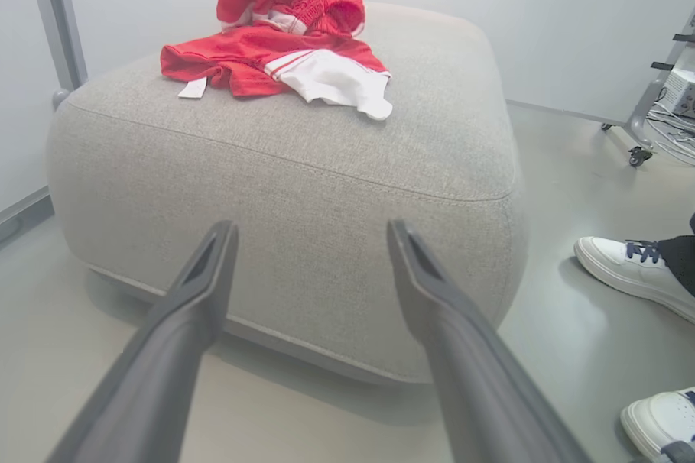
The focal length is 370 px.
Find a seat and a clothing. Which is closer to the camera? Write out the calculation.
Seat: at (288, 164), depth ≈ 34.7 cm
Clothing: at (281, 43), depth ≈ 41.2 cm
Depths: 34.7 < 41.2
Closer: seat
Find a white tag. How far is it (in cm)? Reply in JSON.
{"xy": [193, 89], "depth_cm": 40.5}
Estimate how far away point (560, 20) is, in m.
1.20
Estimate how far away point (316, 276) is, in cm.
36.8
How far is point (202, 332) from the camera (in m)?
0.08
